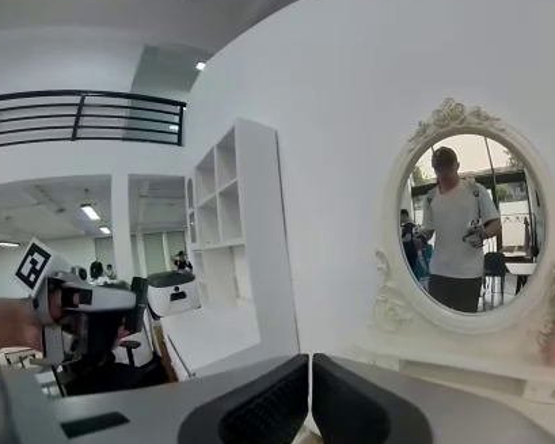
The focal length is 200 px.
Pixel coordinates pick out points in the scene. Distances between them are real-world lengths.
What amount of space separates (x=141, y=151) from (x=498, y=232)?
12.048 feet

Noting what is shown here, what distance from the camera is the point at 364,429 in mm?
50

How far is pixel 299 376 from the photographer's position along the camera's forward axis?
0.261 feet

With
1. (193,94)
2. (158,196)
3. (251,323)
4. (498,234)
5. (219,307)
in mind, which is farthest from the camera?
(158,196)

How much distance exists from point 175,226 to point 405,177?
539.6 cm

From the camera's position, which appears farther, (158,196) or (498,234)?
(158,196)

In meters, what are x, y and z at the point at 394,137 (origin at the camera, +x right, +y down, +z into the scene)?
(0.394, -0.311, 0.642)

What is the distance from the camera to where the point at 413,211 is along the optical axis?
590 mm

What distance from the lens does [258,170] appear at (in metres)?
1.11

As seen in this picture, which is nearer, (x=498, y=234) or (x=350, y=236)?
(x=498, y=234)

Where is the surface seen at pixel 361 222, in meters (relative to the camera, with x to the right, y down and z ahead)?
(0.322, -0.007, 0.752)

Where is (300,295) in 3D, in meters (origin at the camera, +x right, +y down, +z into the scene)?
(0.117, 0.387, 1.035)

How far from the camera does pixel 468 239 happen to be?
1.487 feet

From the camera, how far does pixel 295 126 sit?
107.6cm

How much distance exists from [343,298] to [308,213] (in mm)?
431

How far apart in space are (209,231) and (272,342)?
3.248 feet

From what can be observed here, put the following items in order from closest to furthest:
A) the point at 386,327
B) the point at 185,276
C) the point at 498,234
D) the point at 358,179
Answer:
the point at 498,234, the point at 386,327, the point at 358,179, the point at 185,276

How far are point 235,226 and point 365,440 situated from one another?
49.60 inches

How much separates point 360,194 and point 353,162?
13.8cm

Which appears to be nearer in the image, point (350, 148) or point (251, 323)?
point (350, 148)

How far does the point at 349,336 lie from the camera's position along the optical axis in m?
0.78

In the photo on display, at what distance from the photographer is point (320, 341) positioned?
912 millimetres

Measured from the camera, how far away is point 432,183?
54.3cm
